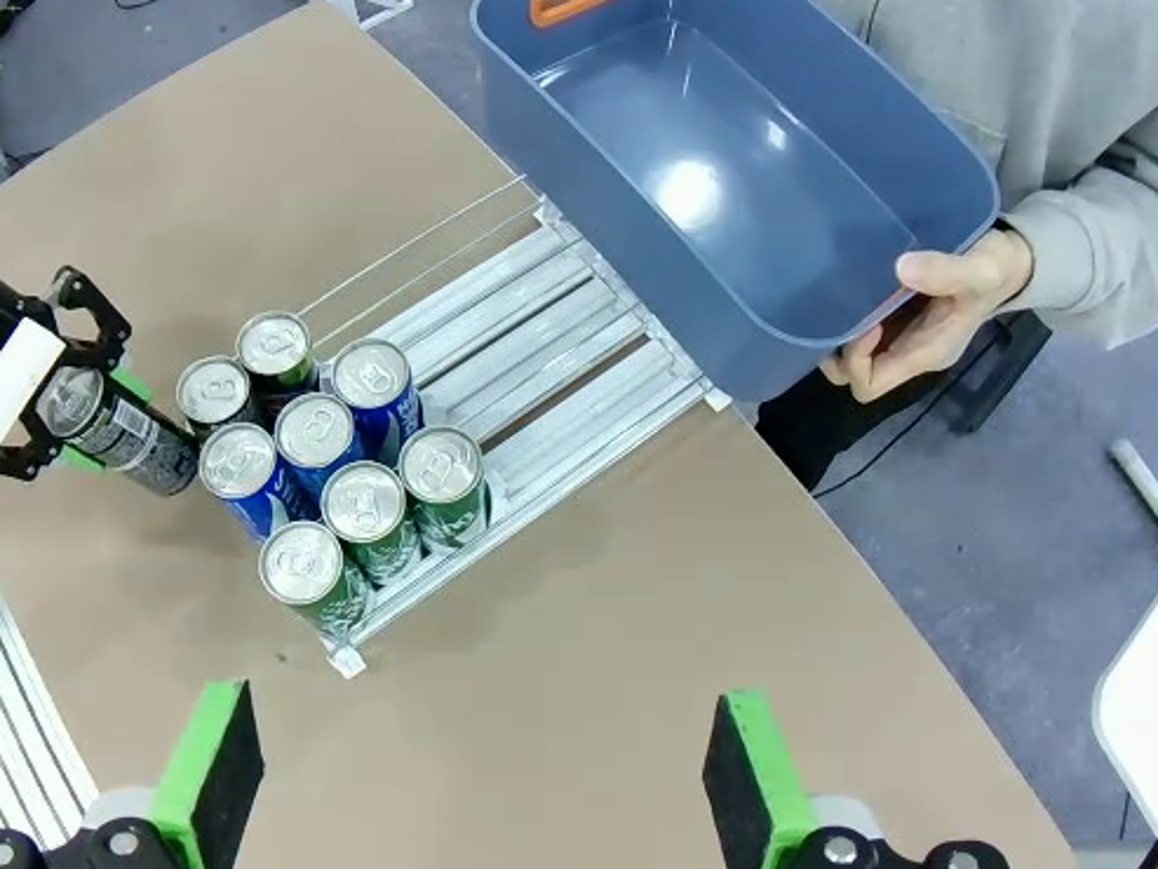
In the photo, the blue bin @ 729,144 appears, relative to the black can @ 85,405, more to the right.
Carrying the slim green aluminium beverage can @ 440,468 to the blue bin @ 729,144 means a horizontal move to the right in the frame.
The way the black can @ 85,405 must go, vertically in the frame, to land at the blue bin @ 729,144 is up.
